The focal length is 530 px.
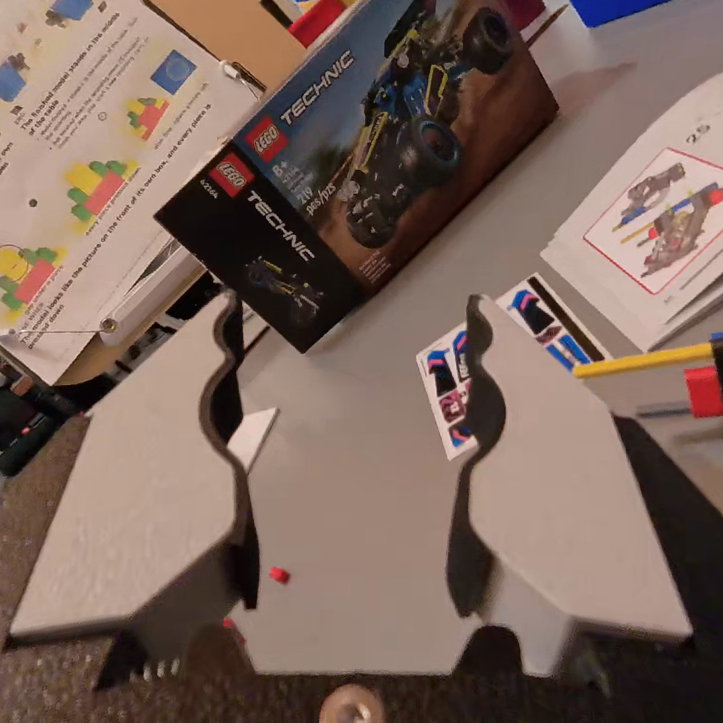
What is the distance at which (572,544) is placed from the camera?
7.2 cm

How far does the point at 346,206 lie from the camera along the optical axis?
0.356 metres

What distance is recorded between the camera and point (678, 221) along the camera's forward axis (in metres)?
0.219

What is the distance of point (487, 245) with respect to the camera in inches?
13.08

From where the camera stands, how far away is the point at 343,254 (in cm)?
36.8

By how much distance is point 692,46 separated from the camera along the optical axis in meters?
0.327

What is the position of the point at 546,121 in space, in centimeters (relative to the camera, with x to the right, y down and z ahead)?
(13.4, -17.4, 38.2)

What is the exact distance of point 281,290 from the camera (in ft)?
1.207

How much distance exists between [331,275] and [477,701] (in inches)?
13.20

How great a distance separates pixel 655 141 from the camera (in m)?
0.252

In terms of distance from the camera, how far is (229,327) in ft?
0.397

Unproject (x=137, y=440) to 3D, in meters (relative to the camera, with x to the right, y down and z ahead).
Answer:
(-0.037, 0.013, 0.087)

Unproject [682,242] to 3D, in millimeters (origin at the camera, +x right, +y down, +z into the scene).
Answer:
(128, -48, 213)
